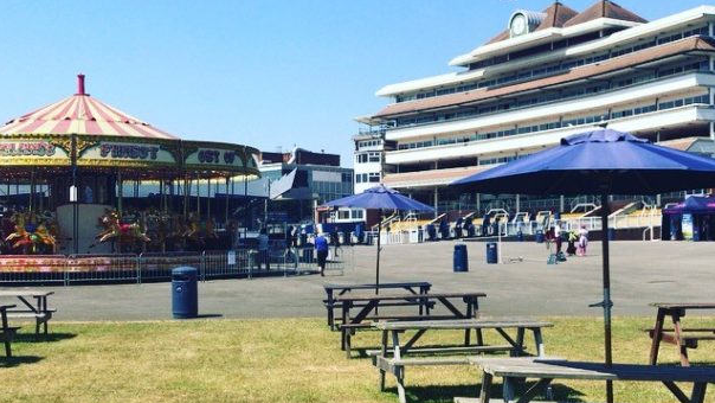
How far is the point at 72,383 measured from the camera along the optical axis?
33.6ft

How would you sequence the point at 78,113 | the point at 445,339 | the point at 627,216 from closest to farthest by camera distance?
the point at 445,339 < the point at 78,113 < the point at 627,216

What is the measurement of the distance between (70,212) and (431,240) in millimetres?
49192

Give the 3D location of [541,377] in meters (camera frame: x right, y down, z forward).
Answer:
(1.28, 1.22, 6.15)

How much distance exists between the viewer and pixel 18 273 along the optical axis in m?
28.1

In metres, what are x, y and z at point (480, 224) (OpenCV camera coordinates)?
(10.91, 2.07, 79.20)

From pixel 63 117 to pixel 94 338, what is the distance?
1998cm

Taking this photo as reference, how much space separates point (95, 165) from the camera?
29.4 meters

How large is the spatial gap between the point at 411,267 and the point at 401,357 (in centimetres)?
2694

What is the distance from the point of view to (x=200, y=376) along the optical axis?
10.6m

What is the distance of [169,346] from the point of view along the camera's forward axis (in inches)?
523

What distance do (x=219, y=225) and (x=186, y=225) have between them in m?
7.91

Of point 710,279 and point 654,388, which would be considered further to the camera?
point 710,279

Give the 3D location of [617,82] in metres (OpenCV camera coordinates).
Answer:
(23.20, -10.60, 79.54)

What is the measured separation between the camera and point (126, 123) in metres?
32.9

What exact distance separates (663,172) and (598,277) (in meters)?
21.5

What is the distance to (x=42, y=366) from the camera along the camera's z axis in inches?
452

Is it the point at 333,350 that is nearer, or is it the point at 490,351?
the point at 490,351

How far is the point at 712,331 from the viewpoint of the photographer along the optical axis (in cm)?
1098

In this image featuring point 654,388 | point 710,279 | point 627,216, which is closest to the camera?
point 654,388

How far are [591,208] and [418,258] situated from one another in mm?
30060

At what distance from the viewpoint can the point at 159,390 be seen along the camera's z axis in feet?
31.9

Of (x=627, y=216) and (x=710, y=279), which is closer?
(x=710, y=279)
